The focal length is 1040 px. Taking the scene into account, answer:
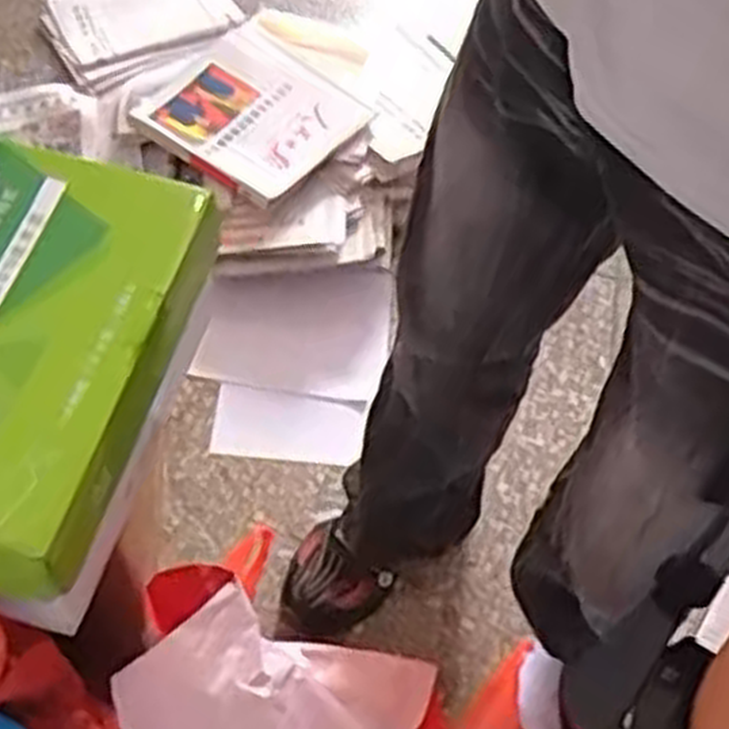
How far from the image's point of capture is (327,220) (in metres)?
1.35

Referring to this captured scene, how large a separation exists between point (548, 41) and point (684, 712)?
1.199ft

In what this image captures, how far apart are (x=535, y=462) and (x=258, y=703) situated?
0.59 m

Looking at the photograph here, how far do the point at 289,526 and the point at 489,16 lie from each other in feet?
2.40

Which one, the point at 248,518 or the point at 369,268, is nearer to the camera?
the point at 248,518

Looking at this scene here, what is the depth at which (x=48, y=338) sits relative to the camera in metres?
0.72

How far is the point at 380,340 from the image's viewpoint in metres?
1.33

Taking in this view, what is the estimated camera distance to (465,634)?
3.853 feet

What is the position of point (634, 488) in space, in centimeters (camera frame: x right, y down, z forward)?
(16.7, 7.6, 65.7)

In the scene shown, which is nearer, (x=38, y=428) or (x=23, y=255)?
(x=38, y=428)

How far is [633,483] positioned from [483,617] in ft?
1.84

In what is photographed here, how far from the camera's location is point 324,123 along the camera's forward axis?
1386mm

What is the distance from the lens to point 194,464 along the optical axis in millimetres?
1265

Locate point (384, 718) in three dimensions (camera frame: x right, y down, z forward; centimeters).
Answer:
(1.8, 34.3, 103.9)

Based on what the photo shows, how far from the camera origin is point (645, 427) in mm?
625

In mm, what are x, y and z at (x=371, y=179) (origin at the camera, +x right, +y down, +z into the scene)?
(10, -249, 1381)

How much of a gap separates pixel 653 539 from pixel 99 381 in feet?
1.22

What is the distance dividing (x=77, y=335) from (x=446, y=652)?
62.7cm

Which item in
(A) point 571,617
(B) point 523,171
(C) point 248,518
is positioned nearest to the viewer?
(B) point 523,171

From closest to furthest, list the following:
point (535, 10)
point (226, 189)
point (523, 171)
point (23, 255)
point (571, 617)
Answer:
point (535, 10), point (523, 171), point (23, 255), point (571, 617), point (226, 189)

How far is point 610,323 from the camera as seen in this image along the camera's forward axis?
4.511 feet

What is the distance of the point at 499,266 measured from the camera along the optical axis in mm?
755
